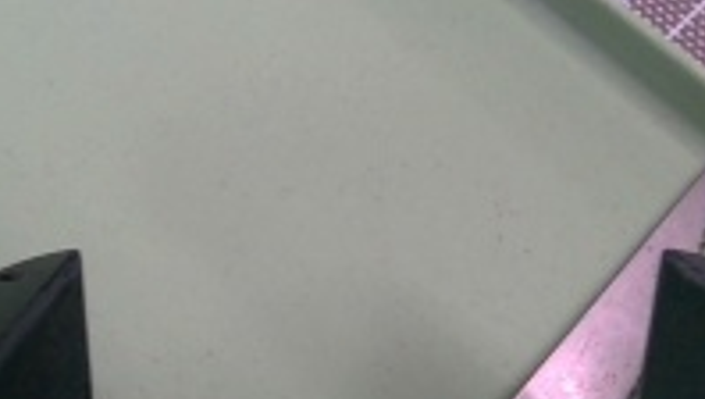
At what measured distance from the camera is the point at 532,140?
0.168 meters

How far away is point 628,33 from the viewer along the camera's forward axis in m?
0.168

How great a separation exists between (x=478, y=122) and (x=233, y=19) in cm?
6.0

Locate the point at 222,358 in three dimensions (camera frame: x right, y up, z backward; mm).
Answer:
(-26, -32, -153)

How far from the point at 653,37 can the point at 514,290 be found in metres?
0.059

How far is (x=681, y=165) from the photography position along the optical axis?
16.6cm

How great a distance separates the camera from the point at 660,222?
16.2 centimetres

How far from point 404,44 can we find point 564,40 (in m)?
0.035

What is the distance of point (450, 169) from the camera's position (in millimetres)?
166

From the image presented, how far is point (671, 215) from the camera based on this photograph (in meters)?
0.162

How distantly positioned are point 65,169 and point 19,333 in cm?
9.9

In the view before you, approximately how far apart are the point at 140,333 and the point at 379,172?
0.060 m

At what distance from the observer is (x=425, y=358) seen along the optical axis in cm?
15.3

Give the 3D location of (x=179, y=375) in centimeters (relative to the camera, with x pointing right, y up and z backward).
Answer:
(-3.5, -3.6, -15.2)

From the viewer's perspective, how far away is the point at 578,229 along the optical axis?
0.162 meters

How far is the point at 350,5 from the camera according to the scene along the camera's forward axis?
17.9 cm

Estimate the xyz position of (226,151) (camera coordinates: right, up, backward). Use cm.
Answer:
(-2.8, 1.0, -16.8)

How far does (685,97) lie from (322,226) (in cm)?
7.9
